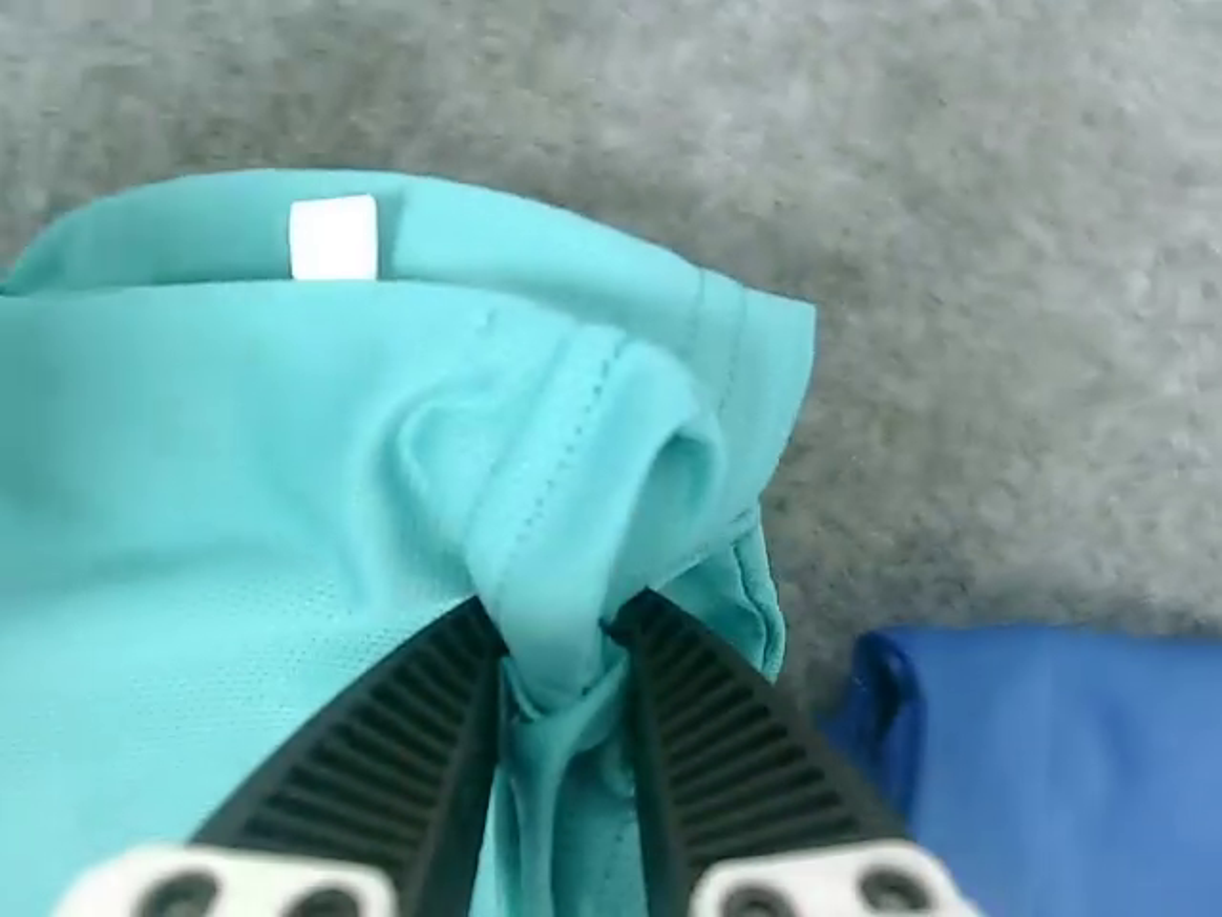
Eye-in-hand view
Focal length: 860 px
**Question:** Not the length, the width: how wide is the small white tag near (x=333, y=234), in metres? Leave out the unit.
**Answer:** 0.013

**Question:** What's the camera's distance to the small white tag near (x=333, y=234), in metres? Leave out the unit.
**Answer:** 0.125

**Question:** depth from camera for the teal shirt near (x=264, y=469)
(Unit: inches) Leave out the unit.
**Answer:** 4.9

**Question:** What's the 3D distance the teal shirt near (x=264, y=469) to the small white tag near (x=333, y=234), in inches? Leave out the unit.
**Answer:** 1.4

